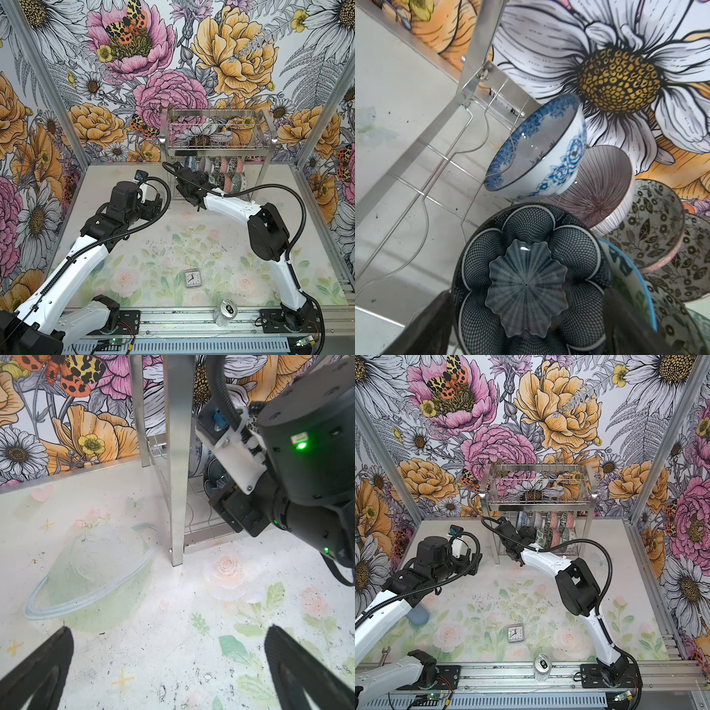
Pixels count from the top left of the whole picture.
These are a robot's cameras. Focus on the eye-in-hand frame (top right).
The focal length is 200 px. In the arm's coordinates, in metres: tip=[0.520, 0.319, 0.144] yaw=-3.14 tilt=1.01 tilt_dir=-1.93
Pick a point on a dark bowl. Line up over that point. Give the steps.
Dark bowl: pixel (526, 246)
Going straight down, the gripper lands at: (480, 297)
Offset right in the image ~ 0.035 m
Offset up in the image ~ 0.037 m
Image right, in the arm's axes = (cos(yaw), sin(yaw)) = (cos(-3.14), sin(-3.14)) = (-1.000, -0.002)
Image up, in the arm's axes = (-sin(yaw), cos(yaw)) = (0.002, -1.000)
Move = offset right * image right + offset up * image up = 0.035 * (-1.000, -0.002) + 0.037 * (0.002, -1.000) = (-0.035, -0.037) m
New position = tip + move = (0.520, 0.319) + (-0.035, -0.037) = (0.485, 0.282) m
Length of the move = sqrt((-0.035)**2 + (-0.037)**2) = 0.051 m
Lined up already (within 0.02 m)? 0.051 >= 0.02, so no
